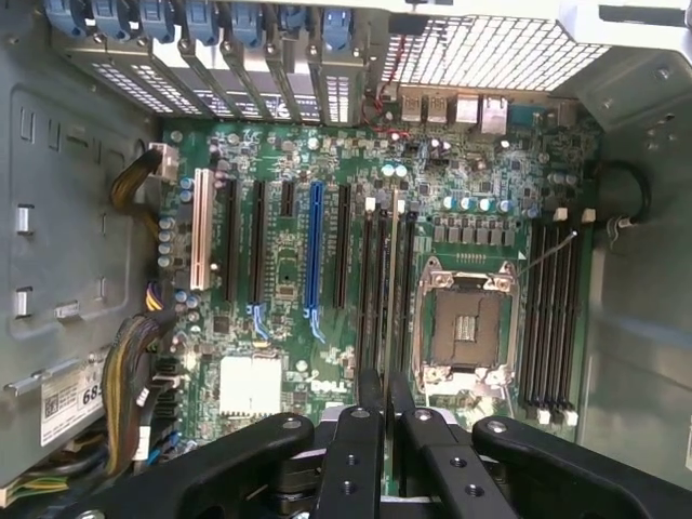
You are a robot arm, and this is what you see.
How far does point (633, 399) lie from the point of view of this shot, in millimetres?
274

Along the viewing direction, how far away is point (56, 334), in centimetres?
21.7

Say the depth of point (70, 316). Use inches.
8.9

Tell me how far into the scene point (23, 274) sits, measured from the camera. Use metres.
0.192

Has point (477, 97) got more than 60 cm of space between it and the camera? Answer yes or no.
no

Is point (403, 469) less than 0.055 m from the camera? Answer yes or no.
no

